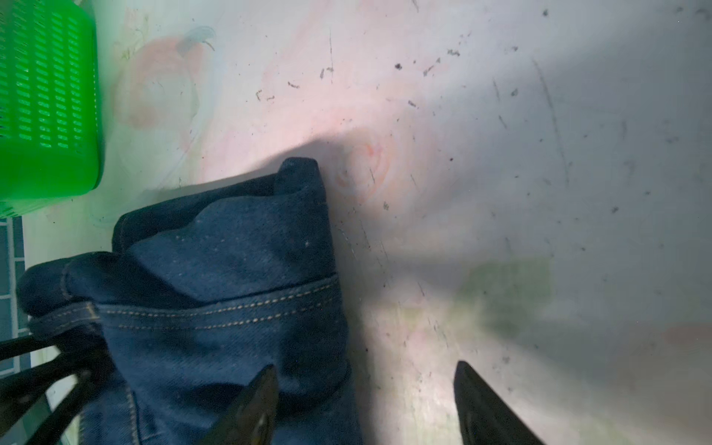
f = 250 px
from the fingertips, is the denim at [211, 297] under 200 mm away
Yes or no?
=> Yes
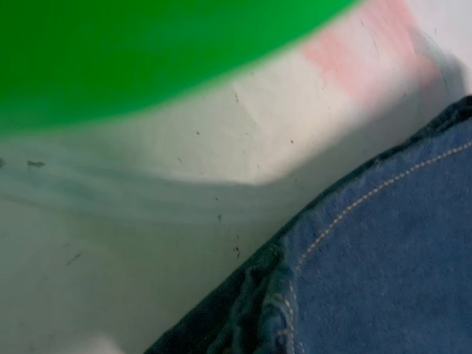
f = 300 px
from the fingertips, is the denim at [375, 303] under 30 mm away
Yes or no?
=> No
